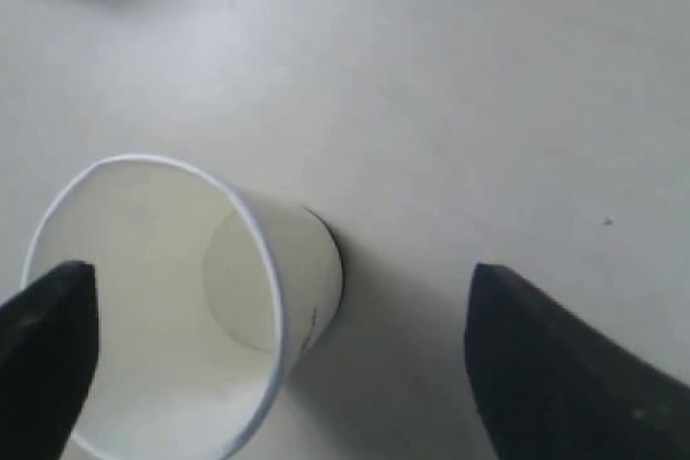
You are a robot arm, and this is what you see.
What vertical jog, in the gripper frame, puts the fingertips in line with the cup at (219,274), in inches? Down 2.1 in.
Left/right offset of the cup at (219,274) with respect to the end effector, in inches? Left 0.9 in.
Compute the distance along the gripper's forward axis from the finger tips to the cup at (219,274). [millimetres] 96 mm.
